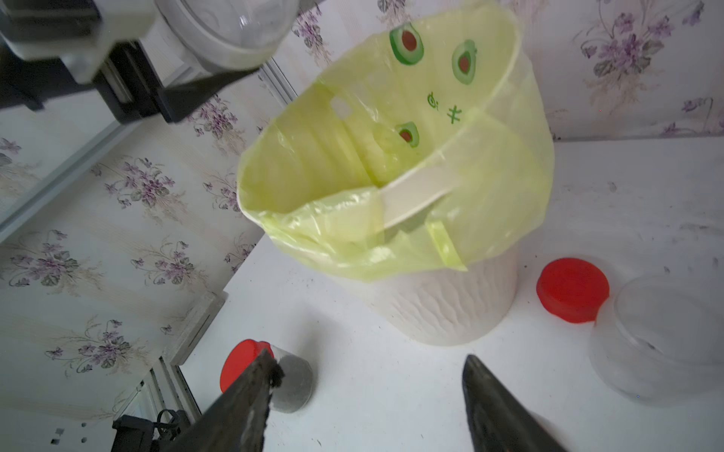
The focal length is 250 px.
Lining my fingers up with the red lid at (571, 289) takes a sideways move of 24.2 cm right.
The z-distance from the camera to the red lid at (571, 289) is 29.9 cm.
